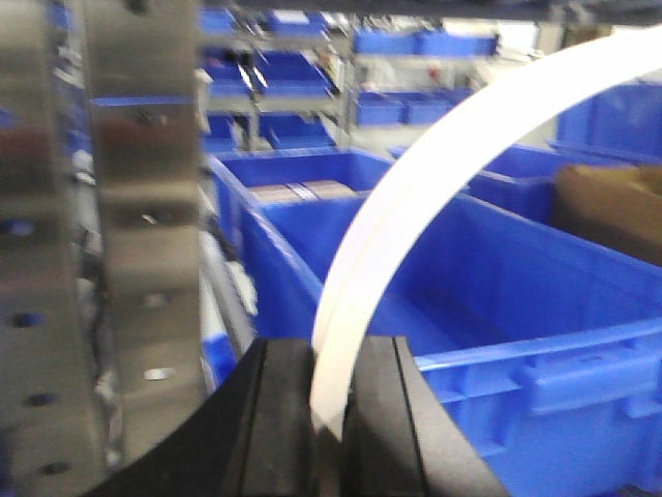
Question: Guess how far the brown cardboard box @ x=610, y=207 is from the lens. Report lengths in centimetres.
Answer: 68.7 centimetres, roughly.

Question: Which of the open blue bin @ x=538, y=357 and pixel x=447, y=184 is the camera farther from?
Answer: The open blue bin @ x=538, y=357, by depth.

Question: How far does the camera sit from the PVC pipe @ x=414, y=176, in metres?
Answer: About 0.093 metres from the camera.

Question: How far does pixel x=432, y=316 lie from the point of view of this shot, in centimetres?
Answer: Looks like 72.4 centimetres.

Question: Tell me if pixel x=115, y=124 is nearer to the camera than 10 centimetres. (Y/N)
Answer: N.

